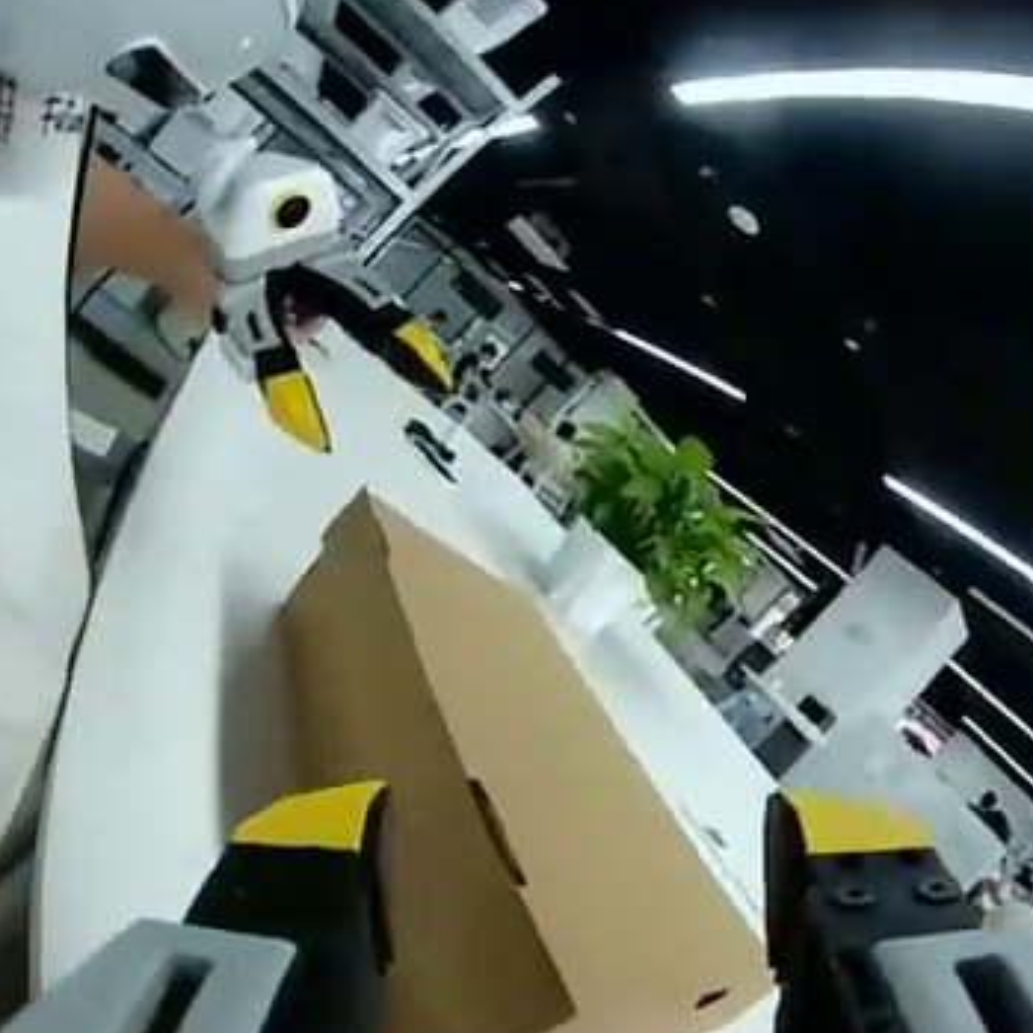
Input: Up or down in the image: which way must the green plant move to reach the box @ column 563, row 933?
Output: Down.
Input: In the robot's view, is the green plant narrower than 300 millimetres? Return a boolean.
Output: True
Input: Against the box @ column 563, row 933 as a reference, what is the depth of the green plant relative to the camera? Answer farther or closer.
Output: Farther.
